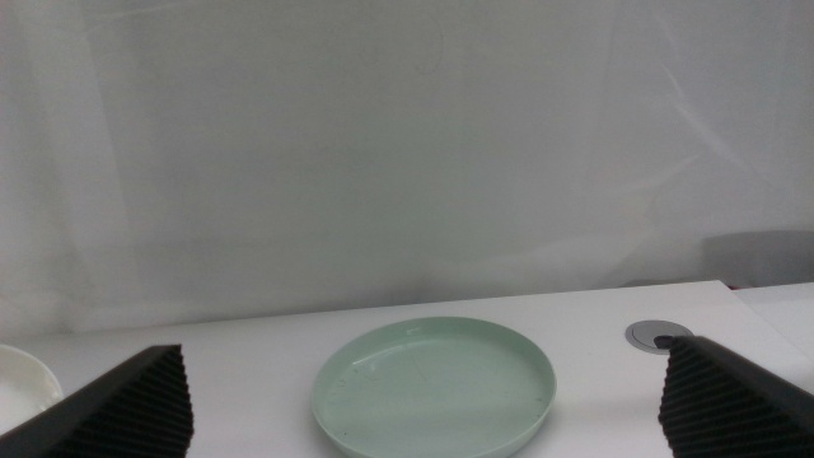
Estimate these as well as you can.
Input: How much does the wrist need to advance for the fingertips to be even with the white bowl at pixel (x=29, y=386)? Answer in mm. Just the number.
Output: 257
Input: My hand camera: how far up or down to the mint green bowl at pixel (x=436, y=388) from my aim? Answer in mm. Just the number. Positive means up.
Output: -202
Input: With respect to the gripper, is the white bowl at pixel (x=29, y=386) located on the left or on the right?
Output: left
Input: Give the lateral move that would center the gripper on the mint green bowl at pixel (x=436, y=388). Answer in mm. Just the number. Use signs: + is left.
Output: -18
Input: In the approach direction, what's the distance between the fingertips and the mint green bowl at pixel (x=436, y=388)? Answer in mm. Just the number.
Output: 286
